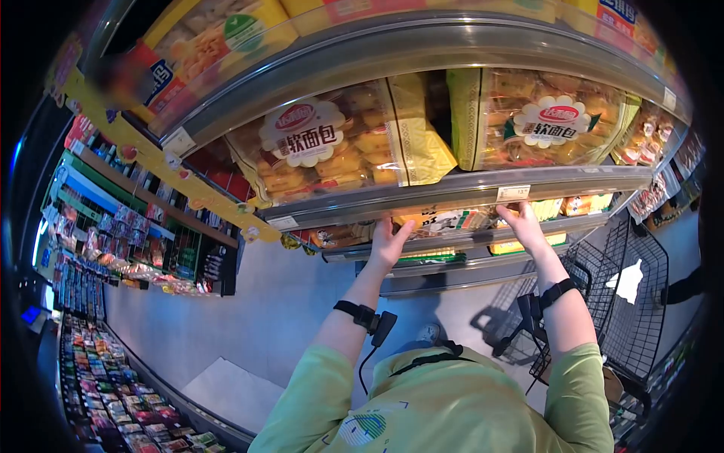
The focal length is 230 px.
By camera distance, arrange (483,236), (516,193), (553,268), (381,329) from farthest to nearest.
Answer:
(483,236)
(381,329)
(516,193)
(553,268)

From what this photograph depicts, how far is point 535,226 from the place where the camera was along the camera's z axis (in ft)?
1.102

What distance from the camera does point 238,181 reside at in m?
0.416

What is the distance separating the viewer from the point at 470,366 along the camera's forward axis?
34.6 centimetres

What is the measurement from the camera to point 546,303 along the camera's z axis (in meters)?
0.282

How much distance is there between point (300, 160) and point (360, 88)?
0.138 m

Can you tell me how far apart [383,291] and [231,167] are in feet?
4.064

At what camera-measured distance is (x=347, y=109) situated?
0.891ft

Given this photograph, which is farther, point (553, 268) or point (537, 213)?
point (537, 213)

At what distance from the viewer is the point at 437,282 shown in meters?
1.337

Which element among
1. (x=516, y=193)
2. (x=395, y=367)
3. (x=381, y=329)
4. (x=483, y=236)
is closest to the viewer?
(x=516, y=193)

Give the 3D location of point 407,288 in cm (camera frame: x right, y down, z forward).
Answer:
(27.6, 36.9, 141.8)

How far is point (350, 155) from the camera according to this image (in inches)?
13.77

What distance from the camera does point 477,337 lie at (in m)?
1.275

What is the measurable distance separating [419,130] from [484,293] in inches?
54.01

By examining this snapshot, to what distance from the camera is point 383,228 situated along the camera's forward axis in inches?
17.74

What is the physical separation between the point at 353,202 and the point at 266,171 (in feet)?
0.528

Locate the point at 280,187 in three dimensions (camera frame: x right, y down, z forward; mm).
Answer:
(-147, -75, 384)

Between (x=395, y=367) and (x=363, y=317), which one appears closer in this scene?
(x=363, y=317)

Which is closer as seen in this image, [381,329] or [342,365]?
[342,365]

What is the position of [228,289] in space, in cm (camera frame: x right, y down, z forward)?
(-127.3, 55.5, 186.2)

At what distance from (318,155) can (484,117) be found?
0.756 ft

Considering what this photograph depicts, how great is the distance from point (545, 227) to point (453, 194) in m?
0.414
